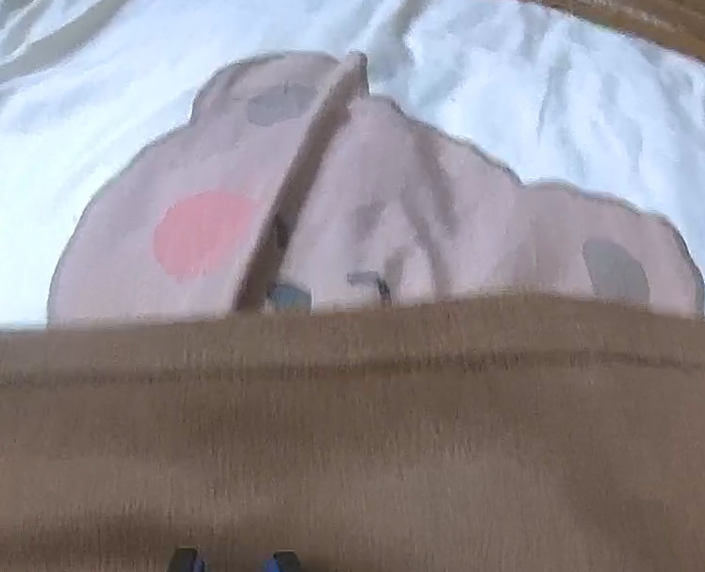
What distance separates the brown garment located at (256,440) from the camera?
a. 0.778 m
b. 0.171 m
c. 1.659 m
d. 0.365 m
b
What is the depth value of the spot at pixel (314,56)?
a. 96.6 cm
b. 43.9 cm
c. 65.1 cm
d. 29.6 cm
d
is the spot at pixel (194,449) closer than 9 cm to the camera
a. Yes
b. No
b
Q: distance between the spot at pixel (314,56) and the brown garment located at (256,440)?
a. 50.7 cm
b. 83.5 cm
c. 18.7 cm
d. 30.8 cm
c
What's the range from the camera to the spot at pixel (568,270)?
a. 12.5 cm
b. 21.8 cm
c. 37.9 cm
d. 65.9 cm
b
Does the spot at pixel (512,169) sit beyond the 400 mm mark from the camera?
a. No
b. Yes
a
